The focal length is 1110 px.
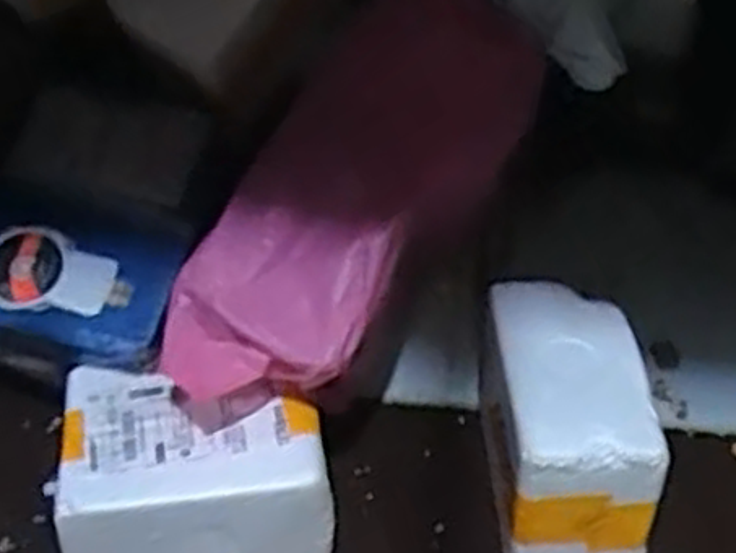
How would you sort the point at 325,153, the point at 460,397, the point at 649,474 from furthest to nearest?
the point at 460,397
the point at 325,153
the point at 649,474

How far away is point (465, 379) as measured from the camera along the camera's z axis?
34.40 inches

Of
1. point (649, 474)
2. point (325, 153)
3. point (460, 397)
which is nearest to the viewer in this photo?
point (649, 474)

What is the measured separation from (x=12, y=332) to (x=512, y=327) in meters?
0.344

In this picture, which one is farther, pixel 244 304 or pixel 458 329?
pixel 458 329

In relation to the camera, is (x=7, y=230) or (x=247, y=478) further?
(x=7, y=230)

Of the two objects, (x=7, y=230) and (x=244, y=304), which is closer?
(x=244, y=304)

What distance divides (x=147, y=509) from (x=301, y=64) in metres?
0.324

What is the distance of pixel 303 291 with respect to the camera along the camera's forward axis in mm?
692

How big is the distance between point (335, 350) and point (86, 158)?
253 mm

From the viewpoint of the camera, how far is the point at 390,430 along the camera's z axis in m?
0.850

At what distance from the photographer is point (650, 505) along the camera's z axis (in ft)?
2.239

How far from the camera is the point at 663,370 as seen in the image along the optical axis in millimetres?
854

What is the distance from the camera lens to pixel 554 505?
686 millimetres

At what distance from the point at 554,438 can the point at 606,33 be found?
0.269 m

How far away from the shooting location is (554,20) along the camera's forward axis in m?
0.746

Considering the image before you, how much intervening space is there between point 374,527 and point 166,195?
0.905 feet

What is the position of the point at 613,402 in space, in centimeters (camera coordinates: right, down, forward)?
(15.1, 7.8, 67.9)

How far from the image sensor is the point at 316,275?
695 millimetres

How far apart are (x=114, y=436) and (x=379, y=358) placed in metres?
0.235

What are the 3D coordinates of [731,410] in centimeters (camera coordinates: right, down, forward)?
(28.2, 10.4, 84.9)

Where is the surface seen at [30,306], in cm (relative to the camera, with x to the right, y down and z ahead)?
(-22.8, 2.0, 76.2)

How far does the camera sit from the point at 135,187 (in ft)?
2.659
